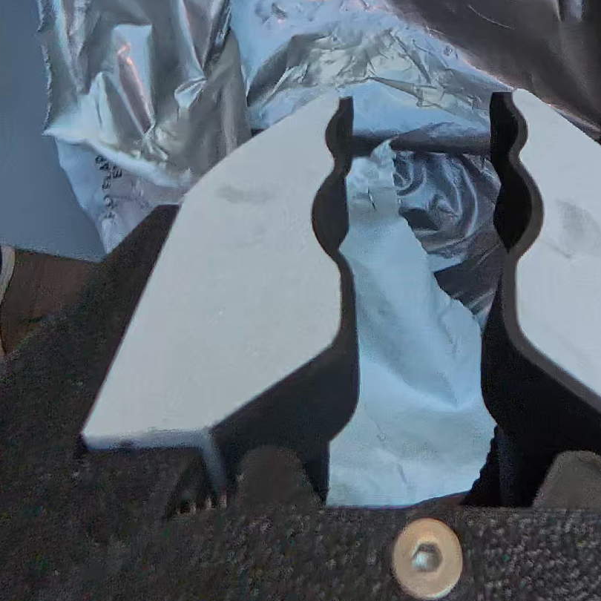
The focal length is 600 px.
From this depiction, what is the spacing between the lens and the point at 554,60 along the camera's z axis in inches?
9.98

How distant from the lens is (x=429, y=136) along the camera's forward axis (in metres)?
0.29

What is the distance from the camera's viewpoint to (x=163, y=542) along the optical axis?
61 millimetres

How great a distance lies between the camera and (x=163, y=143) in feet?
0.80

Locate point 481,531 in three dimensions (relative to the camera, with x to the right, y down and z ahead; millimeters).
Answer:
(16, 19, 57)

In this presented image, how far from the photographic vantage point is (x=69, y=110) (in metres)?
0.23

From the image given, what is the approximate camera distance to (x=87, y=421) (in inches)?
2.95

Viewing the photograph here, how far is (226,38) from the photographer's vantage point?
257mm

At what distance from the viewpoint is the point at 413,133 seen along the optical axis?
0.29m

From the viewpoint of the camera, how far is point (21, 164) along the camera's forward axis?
0.36 m
